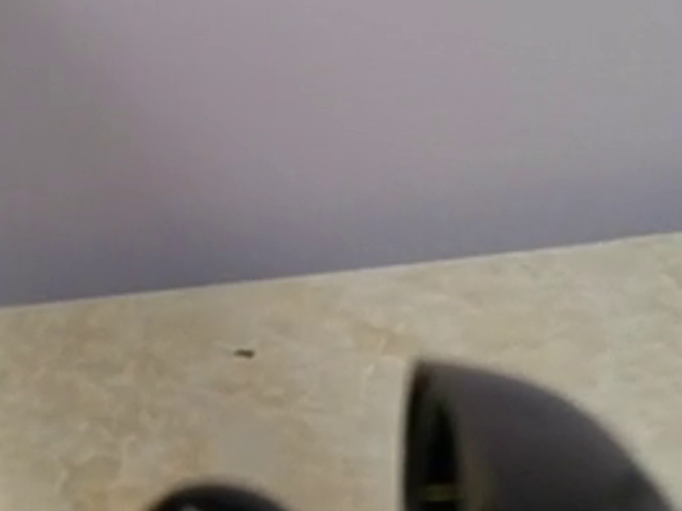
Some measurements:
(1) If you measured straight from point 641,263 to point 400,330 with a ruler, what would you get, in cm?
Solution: 17.7 cm.
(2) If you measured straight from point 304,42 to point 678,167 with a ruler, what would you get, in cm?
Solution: 28.8 cm.
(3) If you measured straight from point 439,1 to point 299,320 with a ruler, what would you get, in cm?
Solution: 21.9 cm.
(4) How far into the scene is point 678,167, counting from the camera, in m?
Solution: 0.910 m.
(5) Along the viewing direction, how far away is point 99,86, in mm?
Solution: 772 mm.
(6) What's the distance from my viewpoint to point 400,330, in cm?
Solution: 74.1 cm.
